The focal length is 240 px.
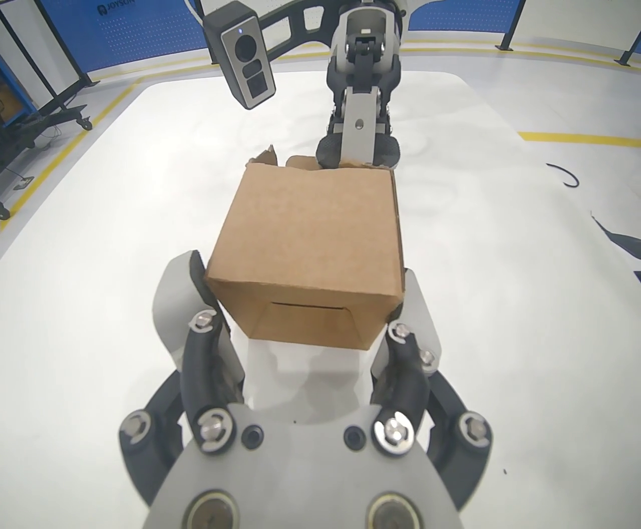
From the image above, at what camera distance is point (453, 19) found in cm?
207.8

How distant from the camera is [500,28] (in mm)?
2076

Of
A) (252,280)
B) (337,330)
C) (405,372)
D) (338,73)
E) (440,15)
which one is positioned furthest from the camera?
(440,15)

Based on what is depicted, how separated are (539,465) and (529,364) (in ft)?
0.188

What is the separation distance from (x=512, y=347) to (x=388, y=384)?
0.444ft

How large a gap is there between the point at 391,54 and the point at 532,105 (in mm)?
2295

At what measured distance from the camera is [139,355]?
0.523ft

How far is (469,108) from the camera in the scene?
343mm

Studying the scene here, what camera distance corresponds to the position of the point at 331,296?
0.095 metres

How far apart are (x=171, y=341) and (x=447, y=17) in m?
3.443

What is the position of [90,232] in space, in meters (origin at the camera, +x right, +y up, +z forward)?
(-0.215, 0.036, 0.228)

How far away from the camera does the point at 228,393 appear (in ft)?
0.238

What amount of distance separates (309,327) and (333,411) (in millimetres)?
53

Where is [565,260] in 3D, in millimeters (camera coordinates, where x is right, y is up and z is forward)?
(220, 7, 189)

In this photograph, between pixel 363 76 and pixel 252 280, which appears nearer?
pixel 252 280

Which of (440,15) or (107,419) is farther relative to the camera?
(440,15)

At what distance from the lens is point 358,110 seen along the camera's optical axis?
0.483ft

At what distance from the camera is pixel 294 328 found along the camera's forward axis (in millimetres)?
133

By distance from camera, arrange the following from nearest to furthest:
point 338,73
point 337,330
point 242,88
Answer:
point 337,330 < point 338,73 < point 242,88

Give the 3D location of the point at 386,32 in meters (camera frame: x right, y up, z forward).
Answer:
(0.054, 0.158, 0.151)

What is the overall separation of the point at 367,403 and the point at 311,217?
111 mm

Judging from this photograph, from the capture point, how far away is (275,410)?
13.8 cm
